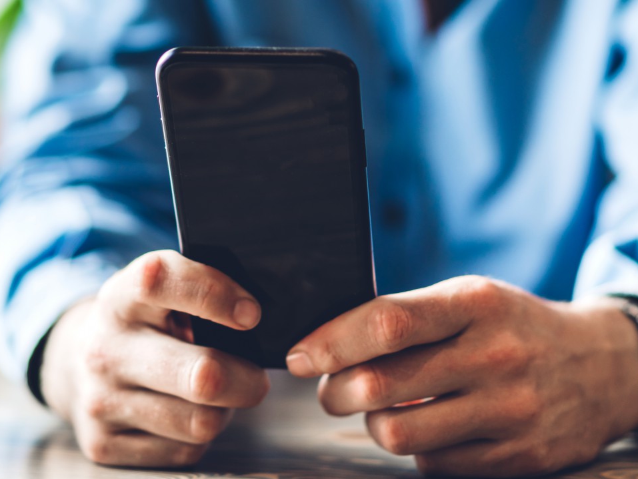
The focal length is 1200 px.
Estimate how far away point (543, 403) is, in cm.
53.8
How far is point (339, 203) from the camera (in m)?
0.50
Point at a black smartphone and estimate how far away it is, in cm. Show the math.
Pixel: (271, 186)
Edge pixels: (243, 48), (283, 365)
Size in pixels = √((283 - 243)² + (365 - 48)²) = 320 px
Real size ≈ 13.3 cm
Distance = focal length × real size / size in pixels = 1200 × 13.3 / 320 = 49.9 cm
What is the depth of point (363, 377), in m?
0.53
